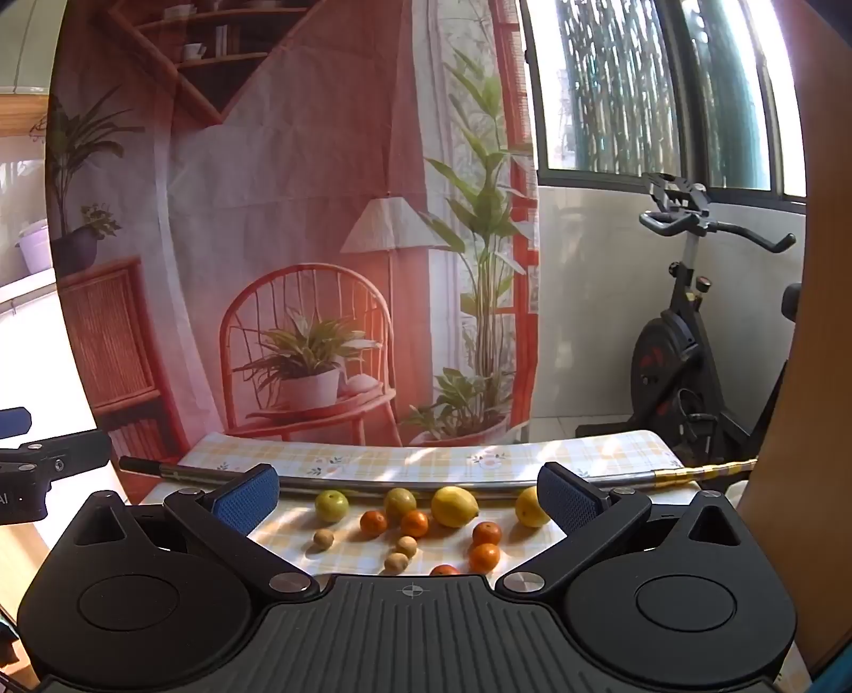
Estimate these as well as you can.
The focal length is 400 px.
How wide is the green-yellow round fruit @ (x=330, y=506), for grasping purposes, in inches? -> around 1.8 inches
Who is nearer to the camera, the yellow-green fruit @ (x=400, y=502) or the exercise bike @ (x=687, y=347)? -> the yellow-green fruit
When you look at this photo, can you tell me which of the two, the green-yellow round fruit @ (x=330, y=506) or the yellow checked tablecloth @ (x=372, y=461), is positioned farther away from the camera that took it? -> the yellow checked tablecloth
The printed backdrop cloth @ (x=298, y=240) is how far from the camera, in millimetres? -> around 775 millimetres
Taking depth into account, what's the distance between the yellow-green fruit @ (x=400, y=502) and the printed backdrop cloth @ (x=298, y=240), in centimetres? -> around 56.2 centimetres
